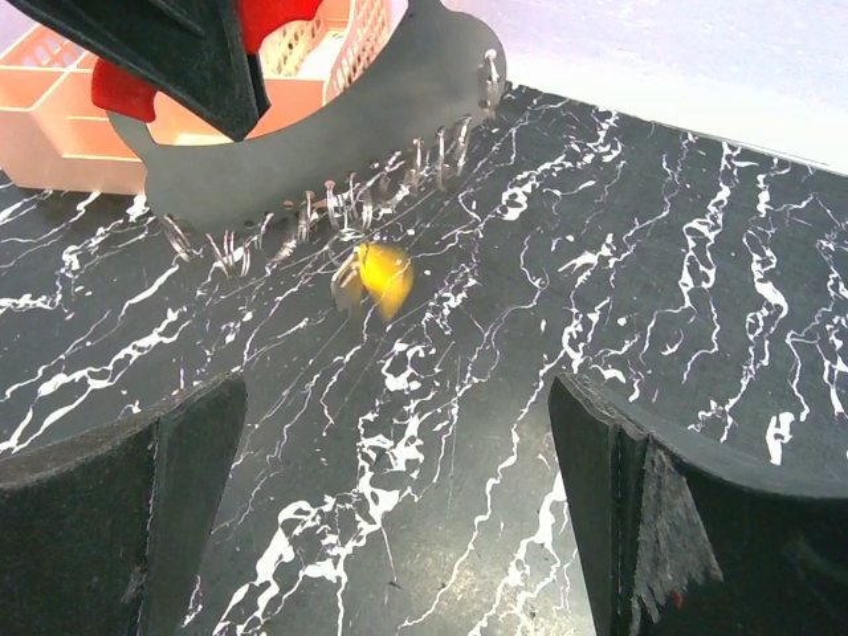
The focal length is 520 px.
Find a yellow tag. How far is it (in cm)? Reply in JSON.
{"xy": [384, 265], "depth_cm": 43.3}
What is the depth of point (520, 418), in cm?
35.0
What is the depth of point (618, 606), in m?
0.101
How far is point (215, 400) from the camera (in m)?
0.124
